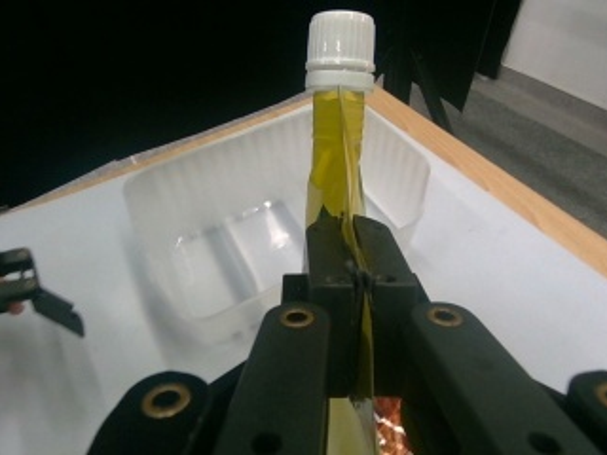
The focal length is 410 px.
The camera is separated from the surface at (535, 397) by 5.2 cm.
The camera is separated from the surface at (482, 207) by 42.5 cm.
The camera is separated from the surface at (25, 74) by 105.9 cm.
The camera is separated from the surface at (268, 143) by 40.0 cm.
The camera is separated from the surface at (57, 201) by 47.4 cm.
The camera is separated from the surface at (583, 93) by 155.4 cm.
